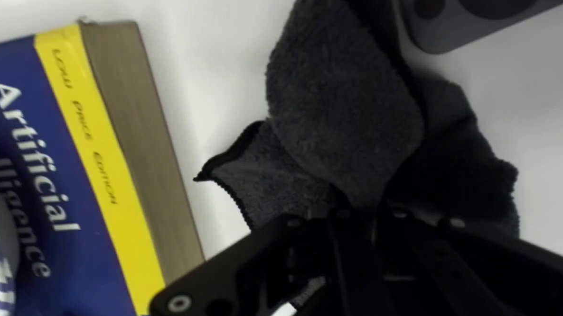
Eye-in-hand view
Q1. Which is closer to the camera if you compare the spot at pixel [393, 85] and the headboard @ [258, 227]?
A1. Headboard not visible

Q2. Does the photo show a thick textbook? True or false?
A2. True

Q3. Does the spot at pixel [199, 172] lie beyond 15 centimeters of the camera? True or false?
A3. True

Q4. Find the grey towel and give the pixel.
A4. [344, 97]

